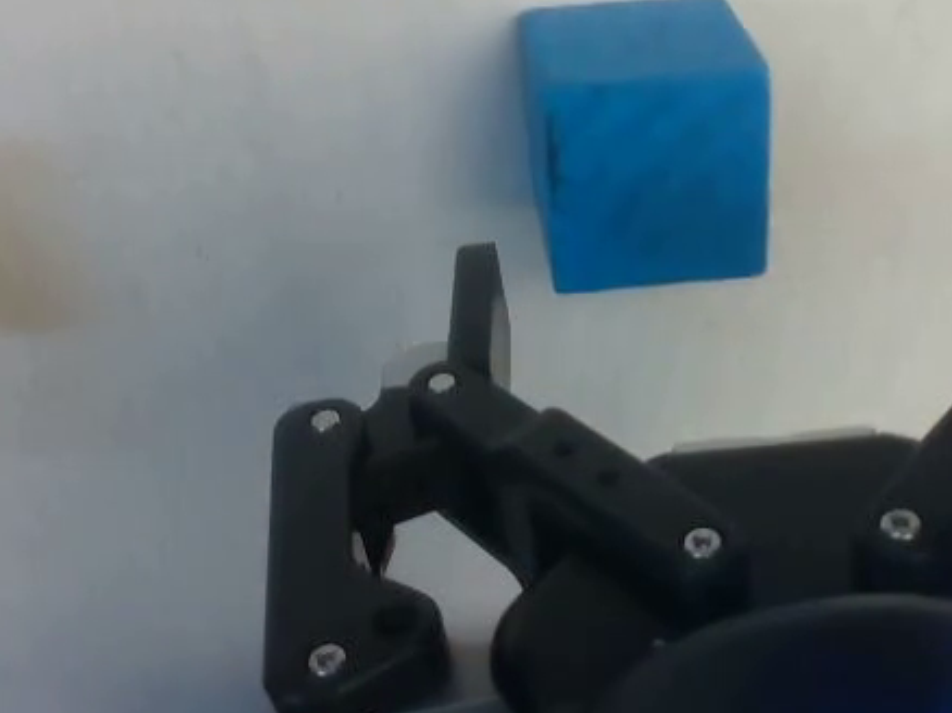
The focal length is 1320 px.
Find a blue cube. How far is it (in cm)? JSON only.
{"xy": [644, 90], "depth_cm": 26.5}
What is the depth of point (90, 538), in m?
0.38
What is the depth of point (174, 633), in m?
0.41
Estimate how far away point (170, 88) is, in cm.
31.2
